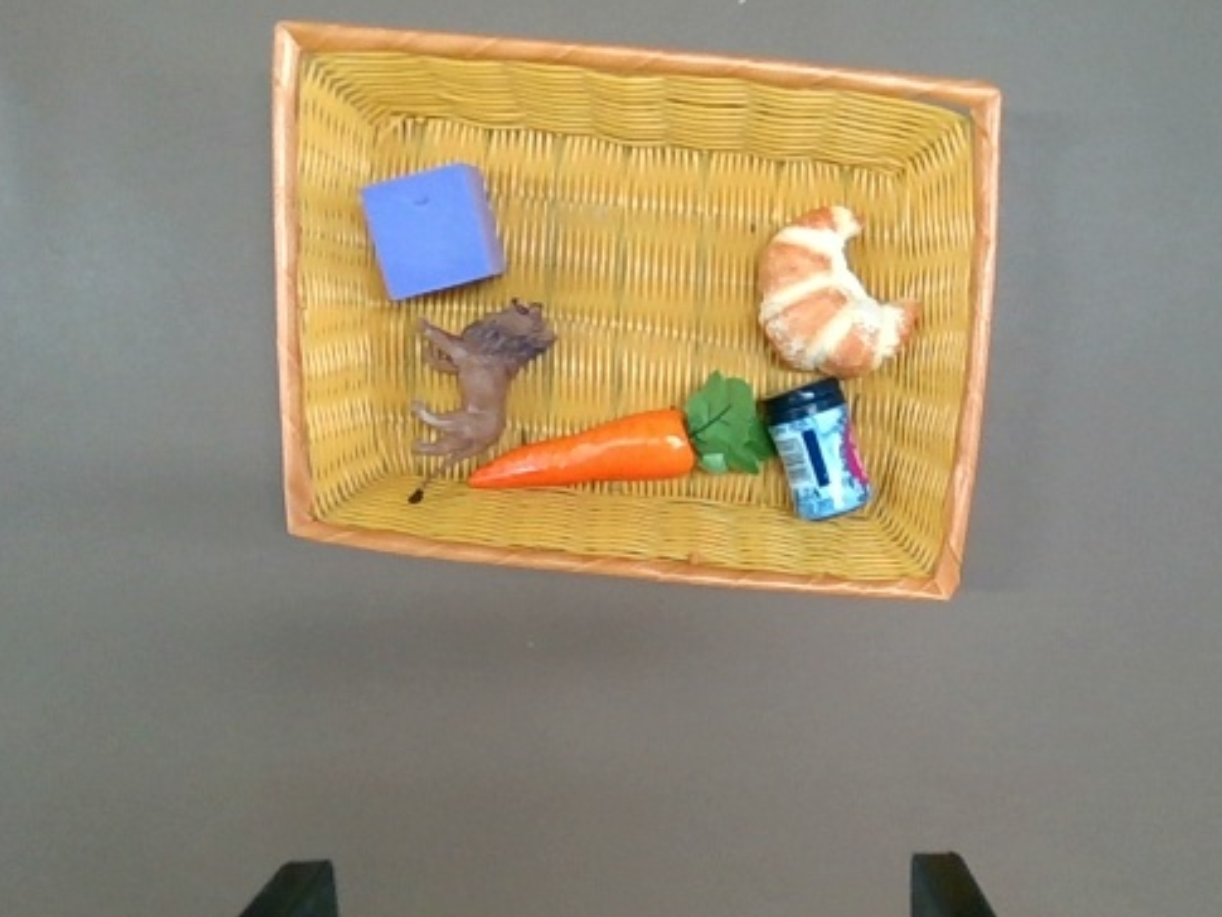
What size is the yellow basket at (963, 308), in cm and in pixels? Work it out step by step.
True span ~ 39.8 cm
Edge pixels: (279, 284), (987, 343)
Span in the image = sqrt((987 - 279)**2 + (343 - 284)**2) = 710 px
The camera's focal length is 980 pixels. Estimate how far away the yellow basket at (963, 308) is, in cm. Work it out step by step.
Distance from the camera = focal length * true span / span in the image = 980 * 39.8 / 710 = 54.9 cm
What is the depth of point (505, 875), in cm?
67.0
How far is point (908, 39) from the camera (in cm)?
57.5
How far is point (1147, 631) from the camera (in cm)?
63.2
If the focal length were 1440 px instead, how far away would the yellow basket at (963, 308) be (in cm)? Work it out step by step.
Distance from the camera = focal length * true span / span in the image = 1440 * 39.8 / 710 = 80.7 cm
